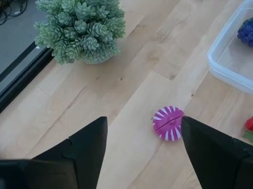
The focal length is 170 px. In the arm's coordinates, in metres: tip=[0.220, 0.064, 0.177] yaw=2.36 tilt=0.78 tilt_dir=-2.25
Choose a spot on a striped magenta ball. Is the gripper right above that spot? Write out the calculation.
Striped magenta ball: pixel (168, 123)
Going straight down, the gripper lands at: (148, 153)
Error right in the picture ≈ 0.032 m
Error up in the picture ≈ 0.040 m
Picture right, in the arm's axes = (cos(yaw), sin(yaw)) = (cos(2.36), sin(2.36)) = (-0.710, 0.704)
Picture up, in the arm's axes = (-sin(yaw), cos(yaw)) = (-0.704, -0.710)
Move = error right × picture right + error up × picture up = 0.032 × (-0.710, 0.704) + 0.040 × (-0.704, -0.710) = (-0.051, -0.006) m
Target = tip + move = (0.220, 0.064) + (-0.051, -0.006) = (0.169, 0.058) m
Distance to move = √((-0.051)² + (-0.006)²) = 0.051 m
Lined up (within 0.02 m)? 0.051 ≥ 0.02, so no
